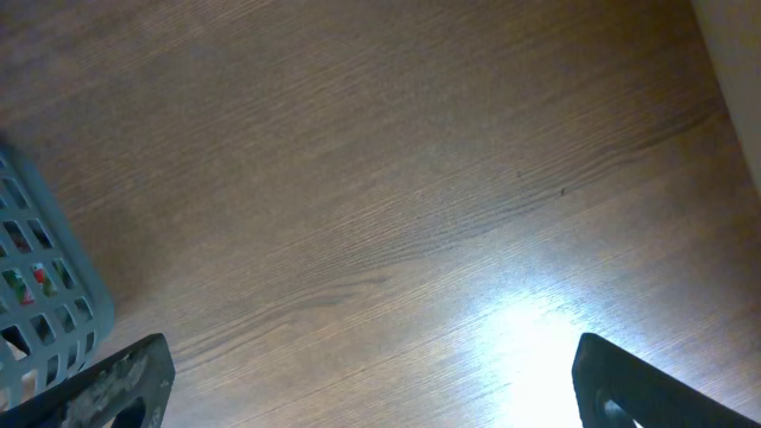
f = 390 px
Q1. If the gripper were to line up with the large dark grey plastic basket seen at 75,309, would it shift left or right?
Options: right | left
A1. left

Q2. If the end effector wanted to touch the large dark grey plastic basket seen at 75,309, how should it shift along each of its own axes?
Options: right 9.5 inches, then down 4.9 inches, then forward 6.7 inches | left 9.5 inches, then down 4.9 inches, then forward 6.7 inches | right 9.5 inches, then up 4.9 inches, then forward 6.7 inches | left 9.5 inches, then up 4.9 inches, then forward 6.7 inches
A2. left 9.5 inches, then down 4.9 inches, then forward 6.7 inches

